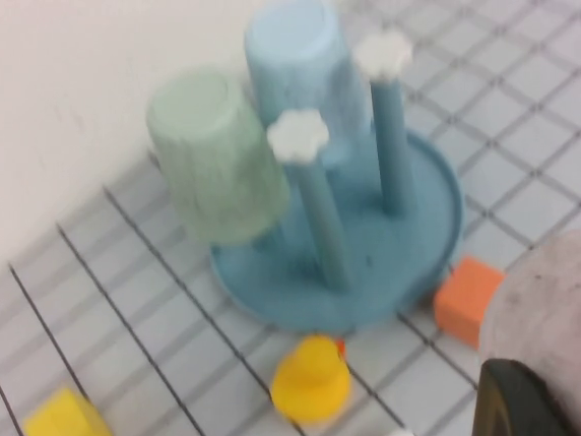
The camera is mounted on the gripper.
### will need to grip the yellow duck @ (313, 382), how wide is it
0.050m

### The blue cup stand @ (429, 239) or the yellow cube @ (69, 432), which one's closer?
The yellow cube

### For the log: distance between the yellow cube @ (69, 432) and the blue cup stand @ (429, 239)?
0.269m

